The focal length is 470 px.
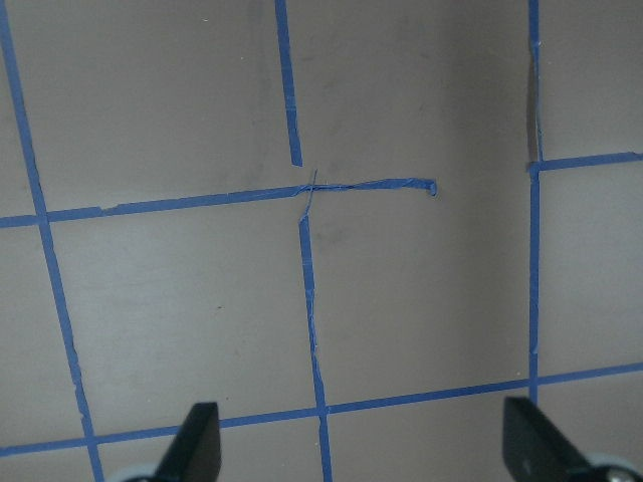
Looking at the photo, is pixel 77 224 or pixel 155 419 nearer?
pixel 77 224

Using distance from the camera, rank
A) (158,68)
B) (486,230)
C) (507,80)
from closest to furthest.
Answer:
(158,68), (507,80), (486,230)

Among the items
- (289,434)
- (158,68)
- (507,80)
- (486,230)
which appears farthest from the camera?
(289,434)

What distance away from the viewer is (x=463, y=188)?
46.6cm

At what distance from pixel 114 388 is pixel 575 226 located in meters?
0.506

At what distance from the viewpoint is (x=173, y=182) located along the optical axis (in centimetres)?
44.1

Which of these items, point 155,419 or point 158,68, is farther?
point 155,419

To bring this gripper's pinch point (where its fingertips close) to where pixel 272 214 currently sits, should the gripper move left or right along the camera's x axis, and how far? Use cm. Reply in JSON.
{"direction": "left", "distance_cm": 6.1}

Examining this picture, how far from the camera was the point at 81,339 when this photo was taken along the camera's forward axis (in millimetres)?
467

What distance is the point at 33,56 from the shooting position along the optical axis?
16.10 inches

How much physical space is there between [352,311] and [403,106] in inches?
8.27

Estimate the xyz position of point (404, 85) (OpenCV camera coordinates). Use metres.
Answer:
(0.077, -0.148, 0.440)

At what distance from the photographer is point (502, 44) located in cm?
44.0

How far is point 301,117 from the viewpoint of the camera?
1.439ft

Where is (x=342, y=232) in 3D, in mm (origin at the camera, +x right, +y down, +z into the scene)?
(19, -10, 465)

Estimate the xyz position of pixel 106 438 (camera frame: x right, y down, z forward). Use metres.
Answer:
(-0.228, 0.207, 0.491)

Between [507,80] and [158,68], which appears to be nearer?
[158,68]

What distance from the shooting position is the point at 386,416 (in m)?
0.513

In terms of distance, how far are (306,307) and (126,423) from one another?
22.7 cm

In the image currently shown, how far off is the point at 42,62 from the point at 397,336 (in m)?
0.425

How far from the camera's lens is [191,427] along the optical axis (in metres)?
0.128

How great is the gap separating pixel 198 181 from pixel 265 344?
0.588 feet

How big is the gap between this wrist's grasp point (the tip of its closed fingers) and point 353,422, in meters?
0.378

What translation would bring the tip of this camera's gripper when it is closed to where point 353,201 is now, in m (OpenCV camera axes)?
(0.018, -0.099, 0.299)

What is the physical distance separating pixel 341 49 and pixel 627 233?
0.353 m

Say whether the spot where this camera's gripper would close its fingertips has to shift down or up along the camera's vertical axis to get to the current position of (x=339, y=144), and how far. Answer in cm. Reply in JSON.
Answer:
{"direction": "up", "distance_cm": 15.2}

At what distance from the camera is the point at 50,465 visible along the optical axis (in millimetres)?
492
